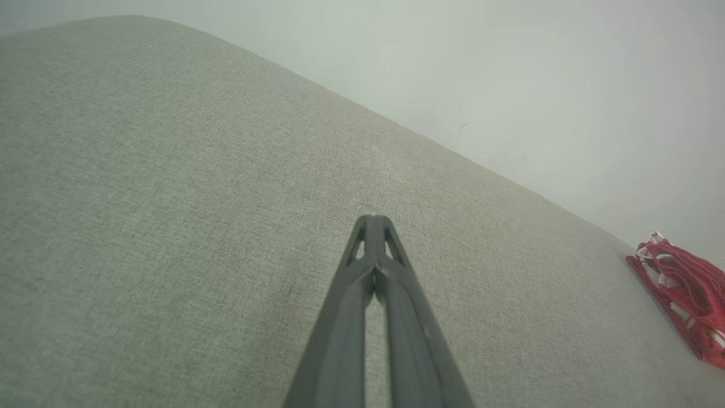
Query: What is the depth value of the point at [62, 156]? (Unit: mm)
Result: ~159 mm
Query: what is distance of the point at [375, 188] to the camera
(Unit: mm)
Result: ~257 mm
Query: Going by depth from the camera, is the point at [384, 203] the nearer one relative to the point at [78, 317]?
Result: no
